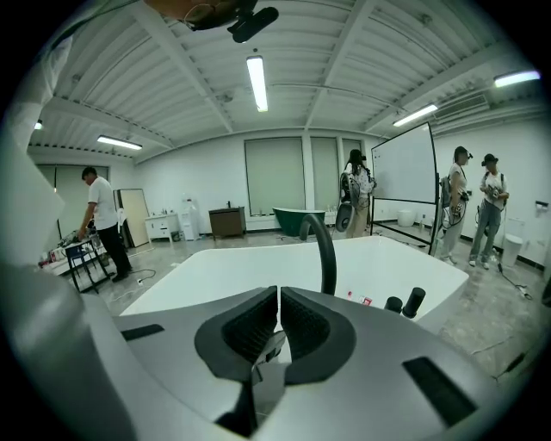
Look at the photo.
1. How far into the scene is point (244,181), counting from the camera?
roughly 4.35 m
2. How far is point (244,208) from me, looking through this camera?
roughly 4.37 m
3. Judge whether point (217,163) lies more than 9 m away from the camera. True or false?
false
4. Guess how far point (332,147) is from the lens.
roughly 4.24 m
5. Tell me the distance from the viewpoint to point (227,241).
roughly 3.87 m
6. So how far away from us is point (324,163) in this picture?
roughly 4.35 m
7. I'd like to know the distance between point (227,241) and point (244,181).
roughly 2.11 m
